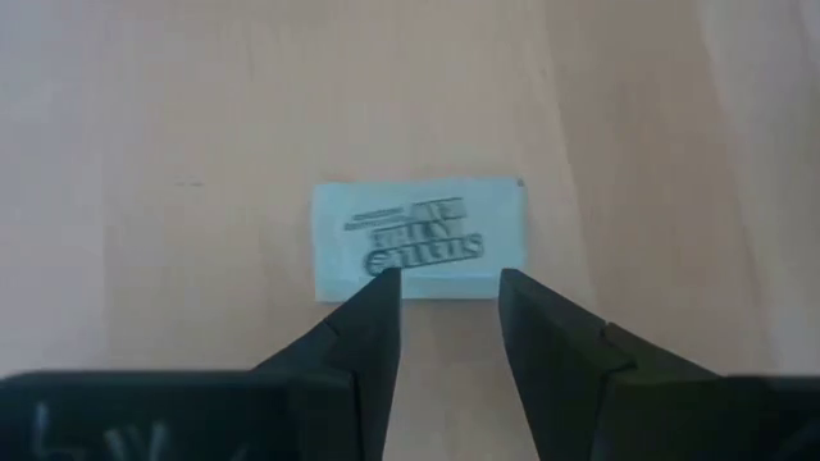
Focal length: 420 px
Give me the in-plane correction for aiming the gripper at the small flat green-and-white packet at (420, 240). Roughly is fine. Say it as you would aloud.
One centimetre to the left, one centimetre up
